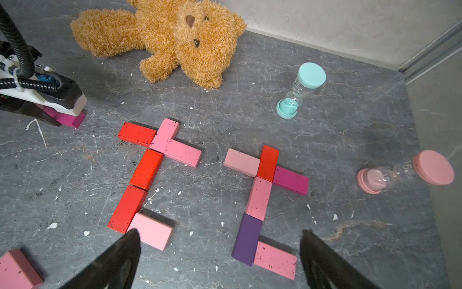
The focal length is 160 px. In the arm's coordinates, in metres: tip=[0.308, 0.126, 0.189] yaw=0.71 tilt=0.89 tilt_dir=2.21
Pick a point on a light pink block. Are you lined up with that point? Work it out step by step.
Light pink block: pixel (273, 259)
Spot straight below the gripper: (214, 228)
Gap right in the picture ≈ 0.088 m
Gap up in the picture ≈ -0.037 m
Picture right, in the arm's axes = (cos(yaw), sin(yaw)) = (cos(0.71), sin(0.71)) = (0.758, 0.652)
Picture up, in the arm's axes = (-sin(yaw), cos(yaw)) = (-0.652, 0.758)
Move = gap right × picture right + gap up × picture up = 0.088 × (0.758, 0.652) + (-0.037) × (-0.652, 0.758) = (0.091, 0.029) m
New position = tip + move = (0.308, 0.126) + (0.091, 0.029) = (0.399, 0.155) m
Length of the move = √(0.091² + 0.029²) = 0.096 m
Lined up (within 0.02 m)? 0.096 ≥ 0.02, so no
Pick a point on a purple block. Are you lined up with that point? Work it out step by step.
Purple block: pixel (244, 250)
Spot straight below the gripper: (214, 228)
Gap right in the picture ≈ 0.045 m
Gap up in the picture ≈ -0.027 m
Picture right, in the arm's axes = (cos(yaw), sin(yaw)) = (cos(0.71), sin(0.71)) = (0.758, 0.652)
Picture up, in the arm's axes = (-sin(yaw), cos(yaw)) = (-0.652, 0.758)
Move = gap right × picture right + gap up × picture up = 0.045 × (0.758, 0.652) + (-0.027) × (-0.652, 0.758) = (0.052, 0.009) m
New position = tip + move = (0.308, 0.126) + (0.052, 0.009) = (0.360, 0.135) m
Length of the move = √(0.052² + 0.009²) = 0.053 m
Lined up (within 0.02 m)? 0.053 ≥ 0.02, so no
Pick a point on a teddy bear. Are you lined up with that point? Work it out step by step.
Teddy bear: pixel (190, 32)
Spot straight below the gripper: (214, 228)
Gap right in the picture ≈ -0.053 m
Gap up in the picture ≈ 0.283 m
Picture right, in the arm's axes = (cos(yaw), sin(yaw)) = (cos(0.71), sin(0.71)) = (0.758, 0.652)
Picture up, in the arm's axes = (-sin(yaw), cos(yaw)) = (-0.652, 0.758)
Move = gap right × picture right + gap up × picture up = -0.053 × (0.758, 0.652) + 0.283 × (-0.652, 0.758) = (-0.225, 0.180) m
New position = tip + move = (0.308, 0.126) + (-0.225, 0.180) = (0.083, 0.306) m
Length of the move = √((-0.225)² + 0.180²) = 0.288 m
Lined up (within 0.02 m)? 0.288 ≥ 0.02, so no
